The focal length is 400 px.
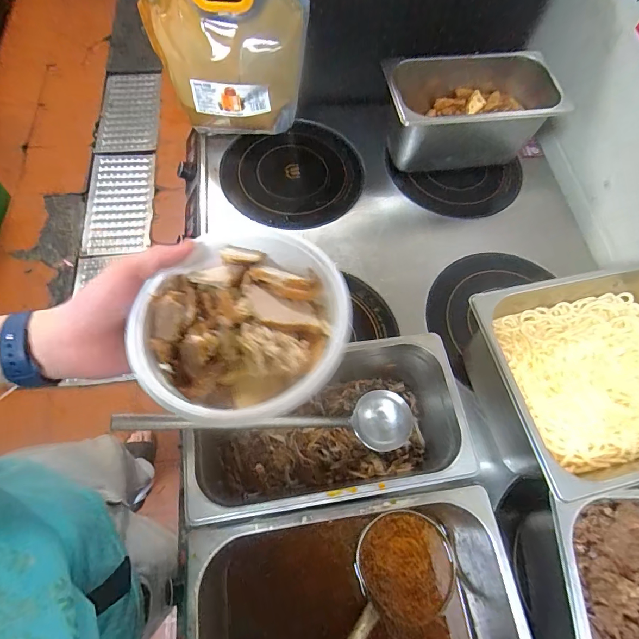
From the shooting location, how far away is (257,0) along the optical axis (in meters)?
0.63

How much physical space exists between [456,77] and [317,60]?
284 millimetres

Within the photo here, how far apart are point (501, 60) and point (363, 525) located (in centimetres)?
84.3

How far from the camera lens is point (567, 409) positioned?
20.54 inches

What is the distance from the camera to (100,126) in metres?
2.16

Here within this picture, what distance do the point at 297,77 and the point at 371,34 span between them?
0.577 ft

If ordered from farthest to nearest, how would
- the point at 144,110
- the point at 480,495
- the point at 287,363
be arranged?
the point at 144,110, the point at 480,495, the point at 287,363

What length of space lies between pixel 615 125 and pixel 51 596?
1.02 metres

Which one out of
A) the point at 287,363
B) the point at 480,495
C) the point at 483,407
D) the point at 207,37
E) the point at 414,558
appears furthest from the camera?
the point at 207,37

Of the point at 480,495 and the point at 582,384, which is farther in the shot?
the point at 582,384

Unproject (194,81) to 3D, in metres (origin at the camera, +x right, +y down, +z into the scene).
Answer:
(-0.231, -0.440, 0.733)

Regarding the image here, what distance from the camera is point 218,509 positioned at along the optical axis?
1.337 feet

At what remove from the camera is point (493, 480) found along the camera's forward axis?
62.0cm

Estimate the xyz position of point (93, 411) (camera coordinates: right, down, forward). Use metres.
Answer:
(-0.835, 0.341, 1.464)

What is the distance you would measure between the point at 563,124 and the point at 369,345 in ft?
2.29

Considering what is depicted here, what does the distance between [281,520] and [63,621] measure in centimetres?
18.8

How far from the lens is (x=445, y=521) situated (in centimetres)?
47.7

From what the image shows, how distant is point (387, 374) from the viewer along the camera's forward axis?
0.59 metres

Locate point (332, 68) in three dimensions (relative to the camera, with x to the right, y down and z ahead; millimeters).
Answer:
(27, -532, 839)

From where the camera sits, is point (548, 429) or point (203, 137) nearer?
point (548, 429)

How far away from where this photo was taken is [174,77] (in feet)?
2.55

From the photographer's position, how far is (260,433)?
1.735 feet

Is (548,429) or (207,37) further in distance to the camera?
(207,37)
